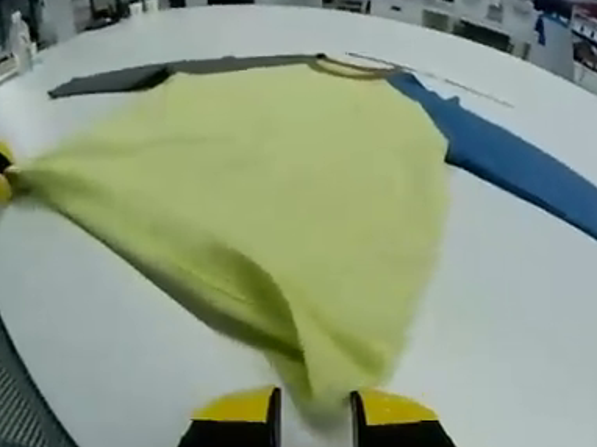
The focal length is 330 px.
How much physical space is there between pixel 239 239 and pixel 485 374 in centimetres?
14.9

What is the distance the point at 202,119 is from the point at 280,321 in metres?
0.228

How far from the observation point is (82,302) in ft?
0.517

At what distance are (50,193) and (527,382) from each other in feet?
1.191

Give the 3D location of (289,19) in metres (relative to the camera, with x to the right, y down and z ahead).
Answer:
(-0.031, -0.574, 0.804)

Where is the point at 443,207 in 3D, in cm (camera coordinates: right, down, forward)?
(10.0, -1.2, 21.5)

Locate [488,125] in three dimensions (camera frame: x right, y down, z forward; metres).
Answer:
(0.215, -0.116, 0.324)

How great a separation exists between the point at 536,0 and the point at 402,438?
6404 millimetres

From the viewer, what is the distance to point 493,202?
22.5 cm

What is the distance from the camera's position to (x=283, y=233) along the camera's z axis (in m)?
0.192

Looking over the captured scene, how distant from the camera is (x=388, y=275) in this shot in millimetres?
171

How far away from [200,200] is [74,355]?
0.126m

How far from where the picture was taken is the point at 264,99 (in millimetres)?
337

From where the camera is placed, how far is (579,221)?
0.210 m

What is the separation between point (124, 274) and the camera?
0.173 m

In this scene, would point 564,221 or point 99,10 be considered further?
point 99,10

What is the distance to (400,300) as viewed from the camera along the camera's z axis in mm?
160

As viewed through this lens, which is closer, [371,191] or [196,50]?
[371,191]

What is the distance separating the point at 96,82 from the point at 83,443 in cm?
55.2

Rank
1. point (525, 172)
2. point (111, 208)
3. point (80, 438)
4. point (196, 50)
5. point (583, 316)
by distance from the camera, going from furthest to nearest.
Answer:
point (196, 50), point (525, 172), point (111, 208), point (583, 316), point (80, 438)

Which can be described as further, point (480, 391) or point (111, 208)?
point (111, 208)

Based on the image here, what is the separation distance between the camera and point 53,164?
0.811ft

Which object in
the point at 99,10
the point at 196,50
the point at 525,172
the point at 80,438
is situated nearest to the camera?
the point at 80,438
